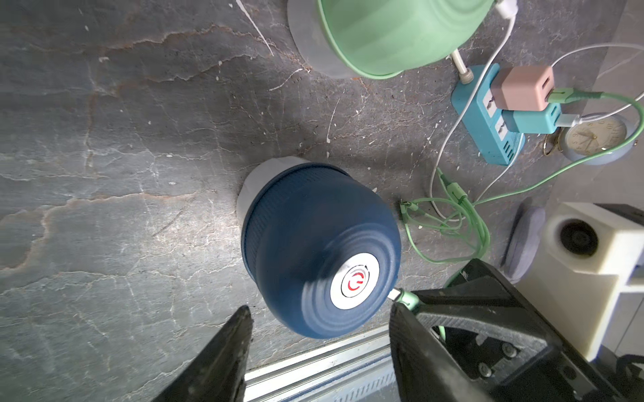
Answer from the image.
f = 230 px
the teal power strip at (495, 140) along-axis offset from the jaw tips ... 24 cm
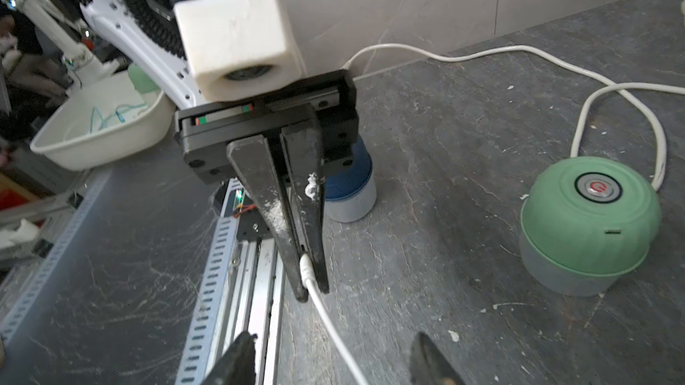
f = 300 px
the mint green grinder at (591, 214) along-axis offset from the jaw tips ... 13 cm
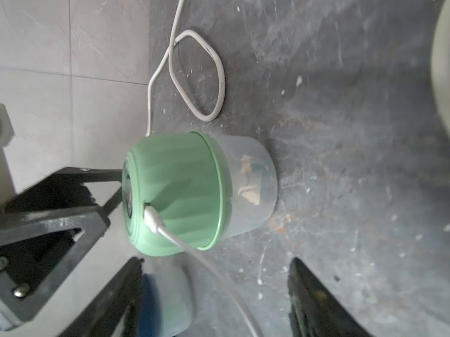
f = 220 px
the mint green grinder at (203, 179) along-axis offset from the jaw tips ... 6 cm
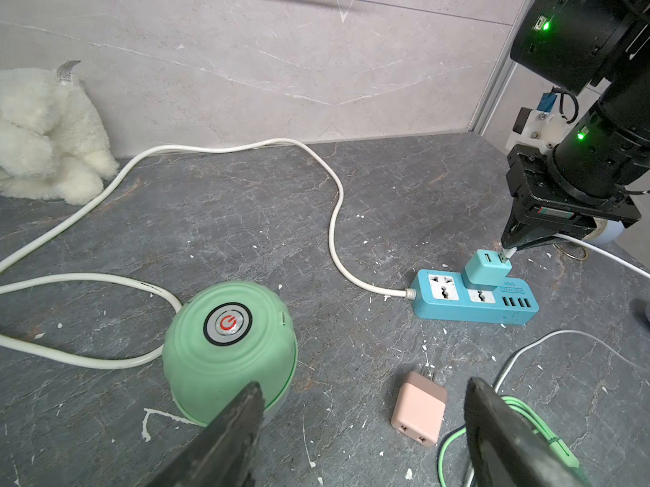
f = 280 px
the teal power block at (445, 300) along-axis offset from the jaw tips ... 21 cm
